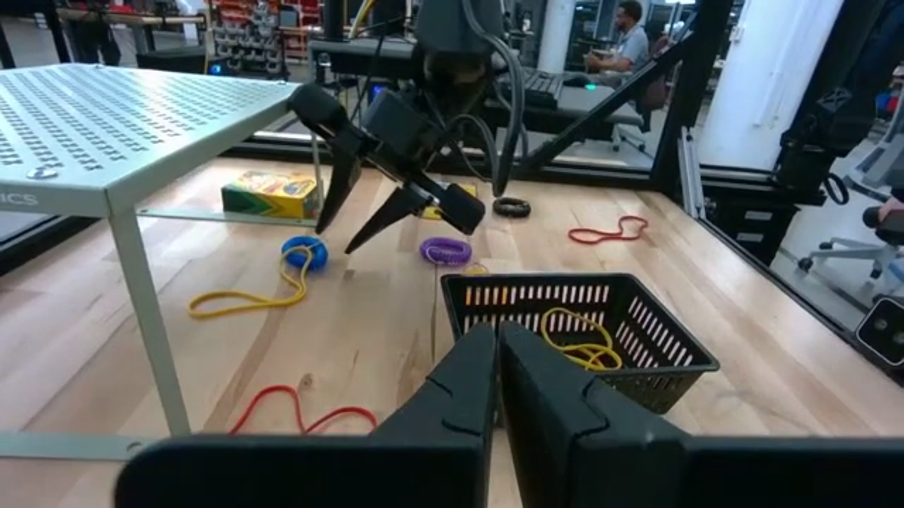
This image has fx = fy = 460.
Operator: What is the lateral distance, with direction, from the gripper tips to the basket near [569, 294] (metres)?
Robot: For the basket near [569, 294]: 0.079 metres right.
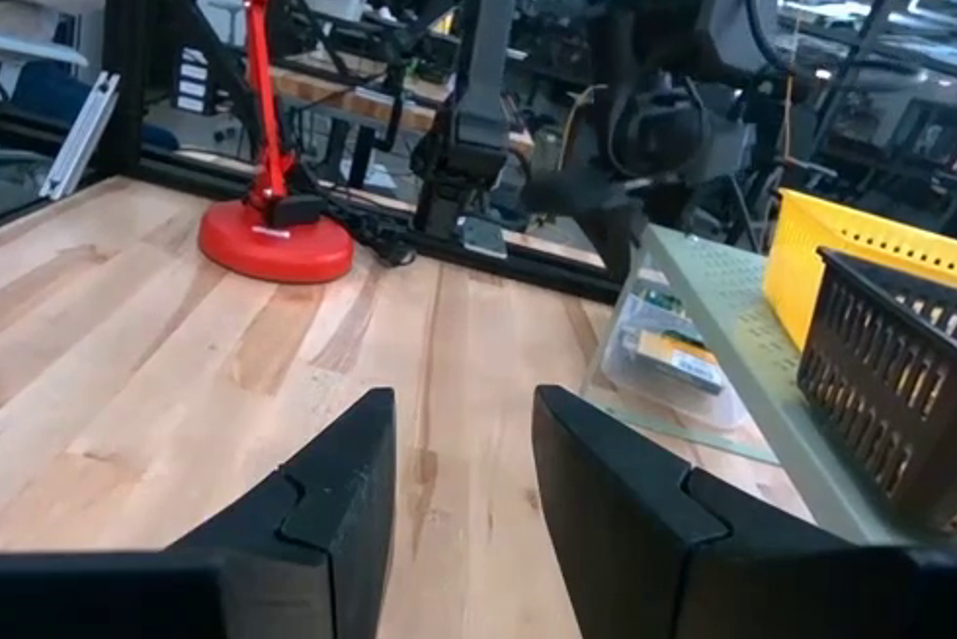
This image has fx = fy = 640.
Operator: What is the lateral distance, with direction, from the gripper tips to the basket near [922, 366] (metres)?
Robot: For the basket near [922, 366]: 0.127 metres right.
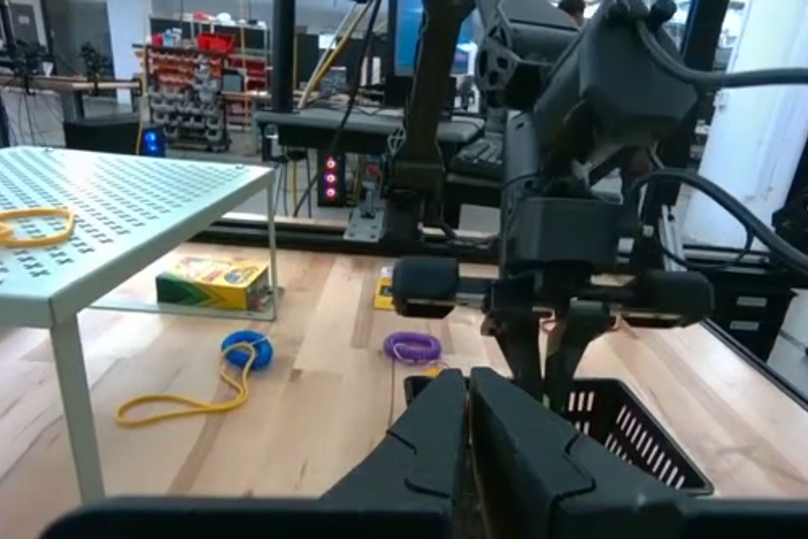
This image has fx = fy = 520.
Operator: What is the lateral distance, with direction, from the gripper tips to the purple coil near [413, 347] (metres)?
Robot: For the purple coil near [413, 347]: 0.018 metres left.
